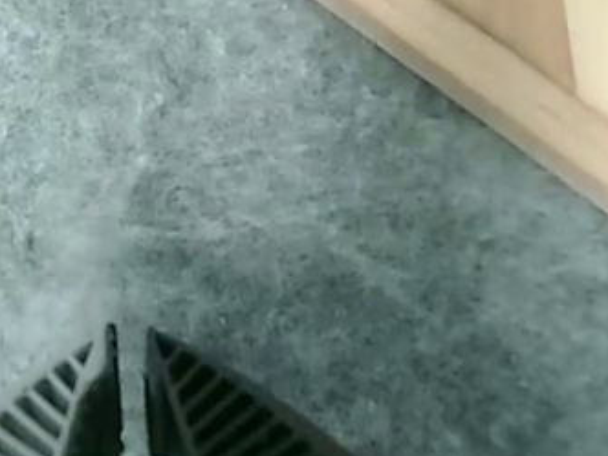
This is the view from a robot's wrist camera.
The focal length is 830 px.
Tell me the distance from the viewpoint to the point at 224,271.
13.5 cm
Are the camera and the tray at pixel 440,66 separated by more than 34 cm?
nope
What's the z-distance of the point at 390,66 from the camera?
14.2 cm
